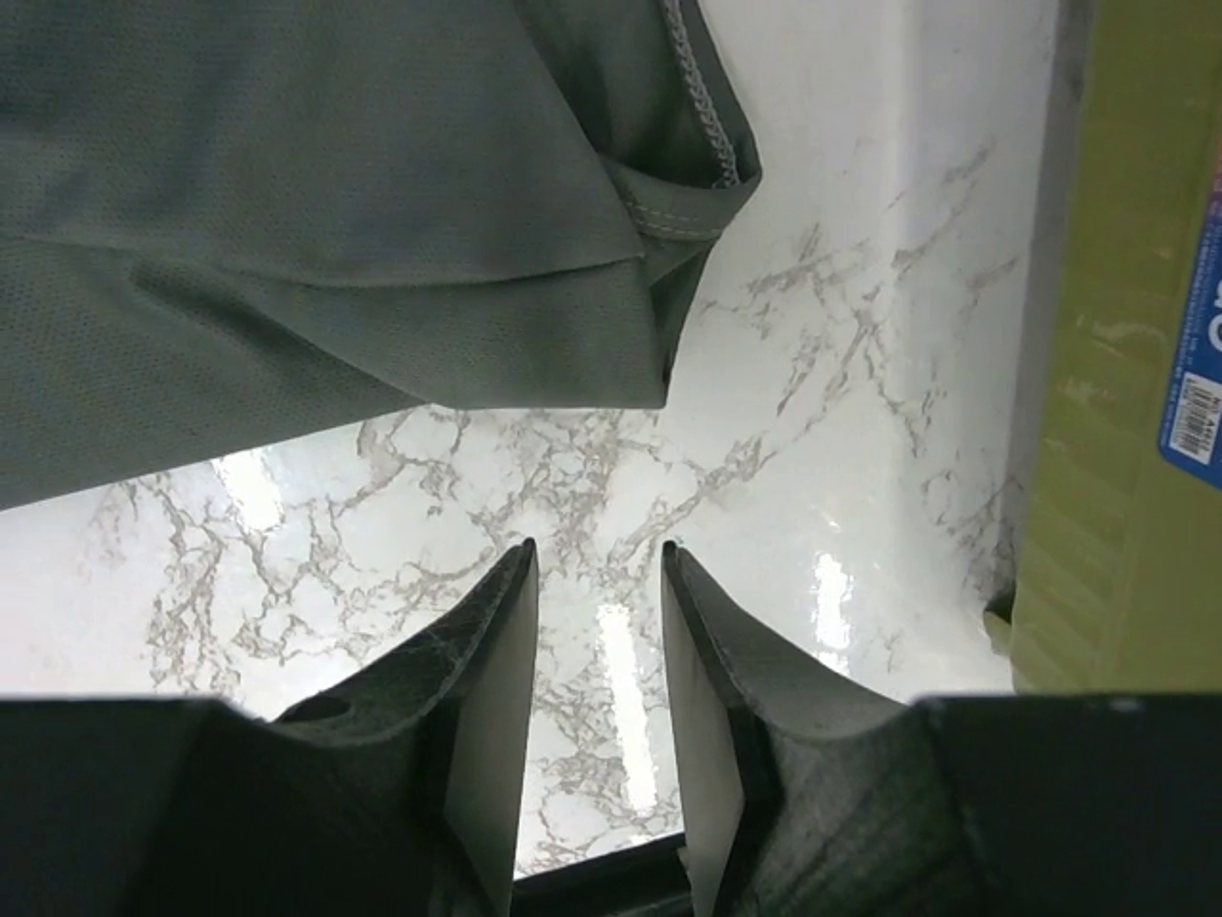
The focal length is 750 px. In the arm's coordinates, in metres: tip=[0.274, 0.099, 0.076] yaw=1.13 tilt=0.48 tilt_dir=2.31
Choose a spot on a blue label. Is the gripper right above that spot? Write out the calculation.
Blue label: pixel (1194, 400)
Spot straight below the gripper: (552, 440)
Error right in the image ≈ 0.127 m
Error up in the image ≈ 0.027 m
Image right, in the arm's axes = (cos(yaw), sin(yaw)) = (cos(1.13), sin(1.13)) = (0.427, 0.904)
Image up, in the arm's axes = (-sin(yaw), cos(yaw)) = (-0.904, 0.427)
Move = error right × image right + error up × image up = 0.127 × (0.427, 0.904) + 0.027 × (-0.904, 0.427) = (0.030, 0.126) m
New position = tip + move = (0.274, 0.099) + (0.030, 0.126) = (0.304, 0.225) m
Length of the move = √(0.030² + 0.126²) = 0.130 m
Lined up (within 0.02 m)? 0.130 ≥ 0.02, so no
